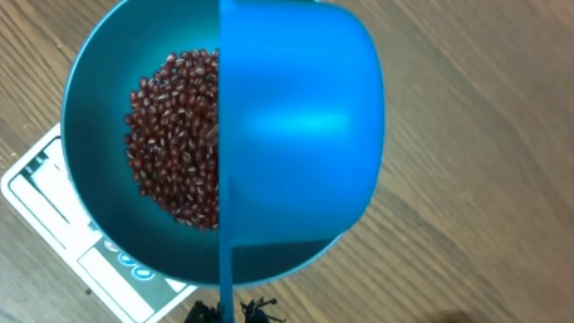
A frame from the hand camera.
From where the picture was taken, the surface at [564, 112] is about 36.4 cm away.
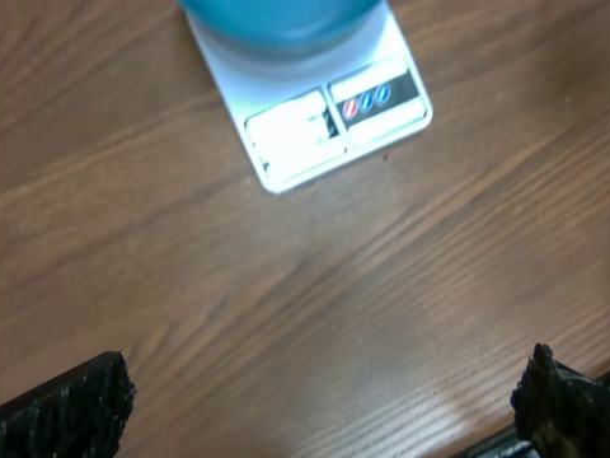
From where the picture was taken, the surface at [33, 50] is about 35.9 cm away.
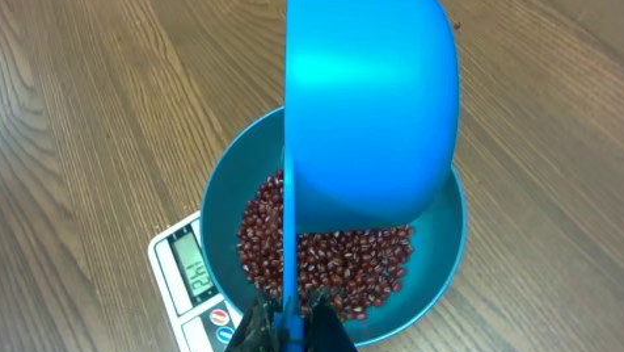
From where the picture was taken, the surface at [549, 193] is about 36.5 cm away.
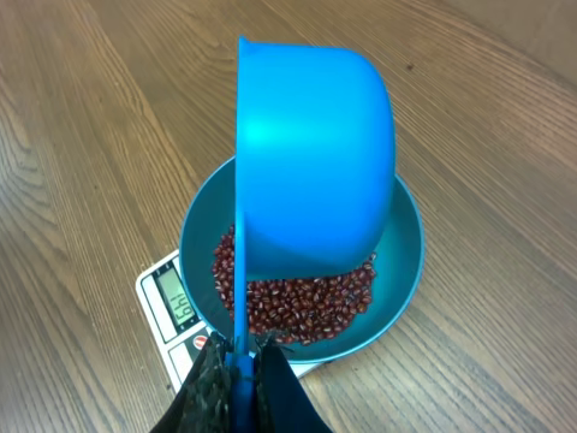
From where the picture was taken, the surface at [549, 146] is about 39.4 cm away.
